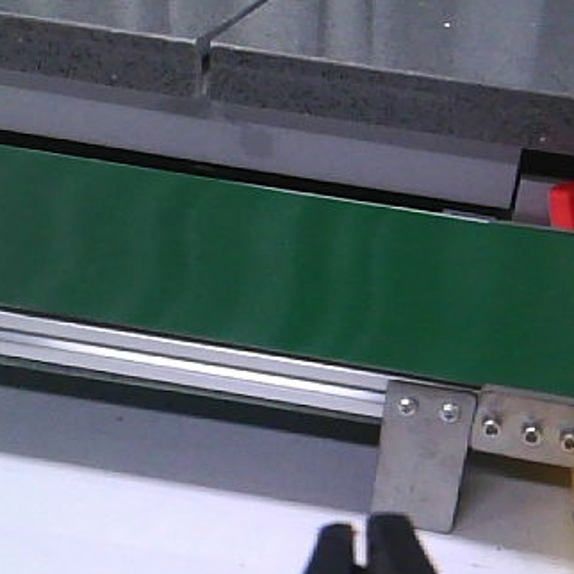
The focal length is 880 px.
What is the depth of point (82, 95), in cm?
63.1
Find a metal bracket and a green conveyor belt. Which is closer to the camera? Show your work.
Metal bracket: pixel (426, 421), depth: about 32.5 cm
Green conveyor belt: pixel (86, 239), depth: about 38.7 cm
Comparison: 32.5 < 38.7
Closer to the camera: metal bracket
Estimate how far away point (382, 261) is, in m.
0.40
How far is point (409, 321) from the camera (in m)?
0.35
